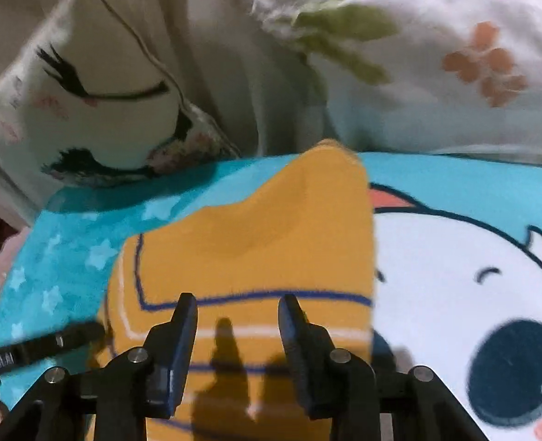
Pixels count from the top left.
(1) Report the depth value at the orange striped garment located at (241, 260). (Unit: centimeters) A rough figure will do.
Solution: 17
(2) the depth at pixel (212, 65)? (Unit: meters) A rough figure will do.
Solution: 0.28
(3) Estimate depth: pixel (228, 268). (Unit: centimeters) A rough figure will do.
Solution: 17
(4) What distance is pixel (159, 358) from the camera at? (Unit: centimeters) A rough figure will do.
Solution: 7
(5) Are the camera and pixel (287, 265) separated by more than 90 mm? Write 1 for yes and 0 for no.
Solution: 1
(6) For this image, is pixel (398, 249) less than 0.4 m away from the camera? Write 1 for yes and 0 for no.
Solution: 1
